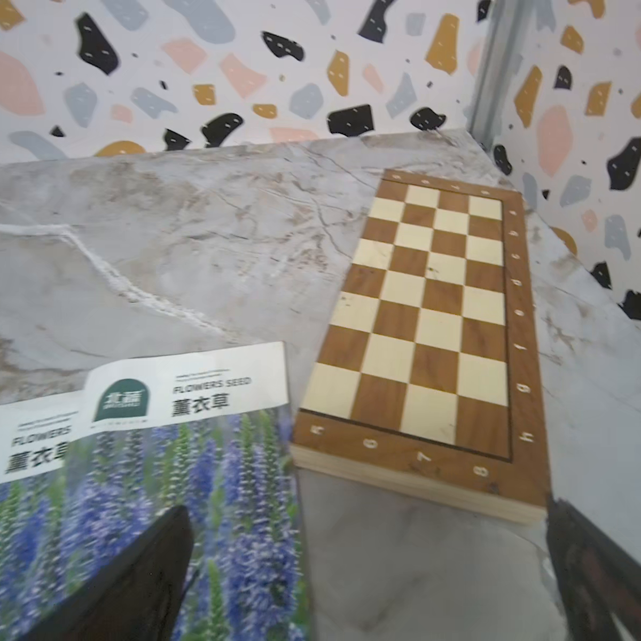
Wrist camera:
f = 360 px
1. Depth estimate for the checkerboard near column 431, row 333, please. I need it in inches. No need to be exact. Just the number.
8
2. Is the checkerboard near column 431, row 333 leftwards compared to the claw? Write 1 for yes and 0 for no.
0
